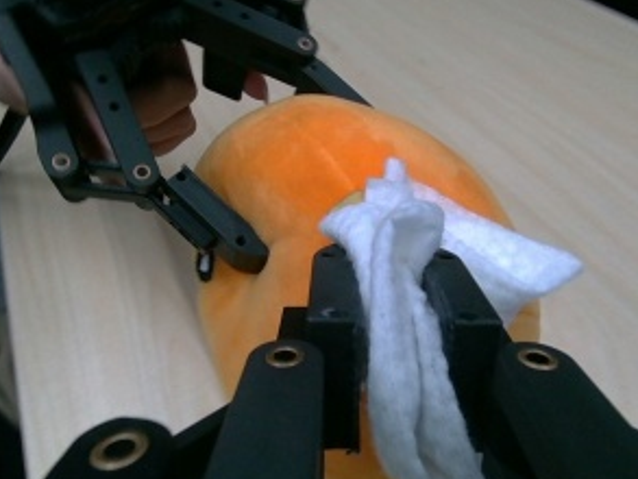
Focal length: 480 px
1. Range to the point at (288, 456)? Answer in centimeters. Tell me briefly.
Roughly 5.1 cm from the viewpoint.
2. I want to know how far the point at (560, 273) is from the camera. Answer in centimeters. Tell me briefly.
Approximately 10.4 cm.
3. Please report the distance between the lens and the bunched white wipe near (406, 268). Answer in centimeters. Tell me briefly.
I'd say 9.2 cm.
4. At what distance from the camera does the fruit near (310, 170) appear? Answer in centimeters. Tell me briefly.
It's 12.7 cm away.
5. Which one is more in the foreground, the point at (519, 214) or the point at (146, 366)? Tell me briefly.
The point at (146, 366), it seems.
6. For this image, determine the depth of the point at (310, 170). Answer in centimeters. Tell me briefly.
Its depth is about 12.7 cm.
7. The point at (580, 123) closer than 81 cm to the lens? Write 1 for yes and 0 for no.
1
